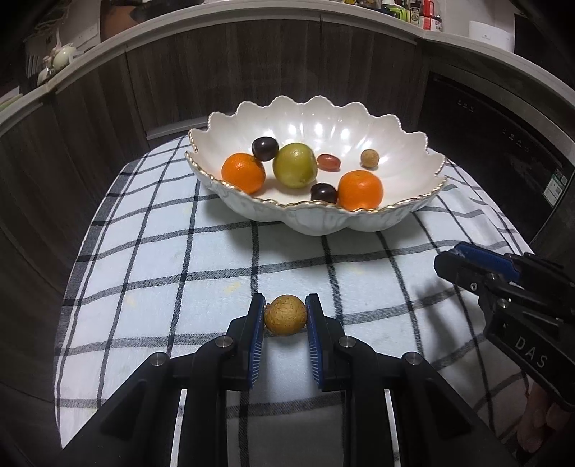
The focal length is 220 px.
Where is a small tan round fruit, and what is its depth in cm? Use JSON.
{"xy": [285, 319], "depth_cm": 10.5}
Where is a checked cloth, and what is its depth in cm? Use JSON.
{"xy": [161, 259], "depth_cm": 17.9}
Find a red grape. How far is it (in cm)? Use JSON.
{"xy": [329, 162], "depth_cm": 25.1}
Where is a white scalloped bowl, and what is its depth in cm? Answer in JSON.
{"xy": [402, 215], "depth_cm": 14.5}
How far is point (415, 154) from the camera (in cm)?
22.6
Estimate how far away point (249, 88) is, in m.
0.545
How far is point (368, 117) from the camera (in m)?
0.280
